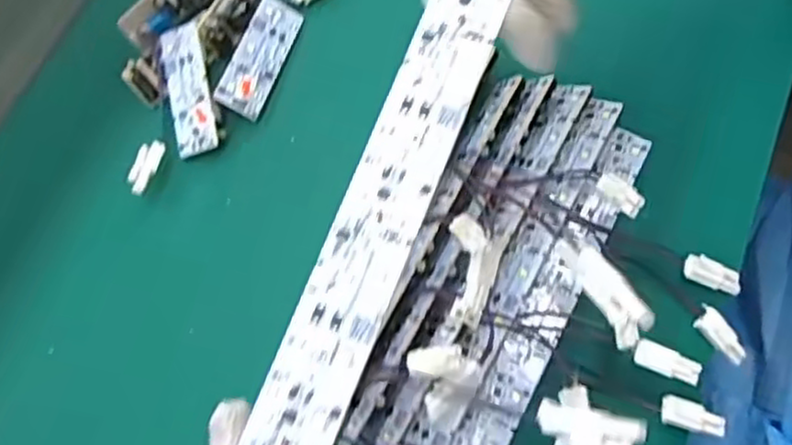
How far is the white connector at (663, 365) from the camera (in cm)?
30.0
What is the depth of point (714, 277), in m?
0.33
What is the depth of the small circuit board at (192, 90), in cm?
36.2
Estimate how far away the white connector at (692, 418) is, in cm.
30.8
